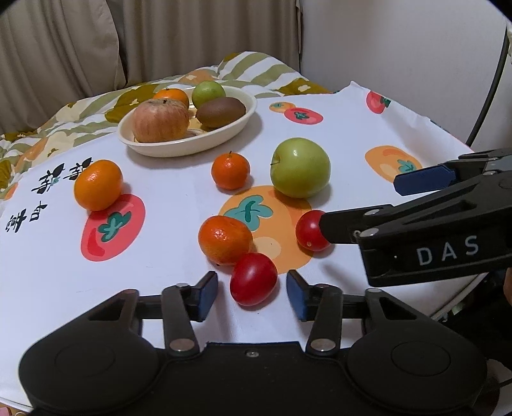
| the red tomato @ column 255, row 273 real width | 3.3 cm |
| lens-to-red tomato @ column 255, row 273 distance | 14.0 cm |
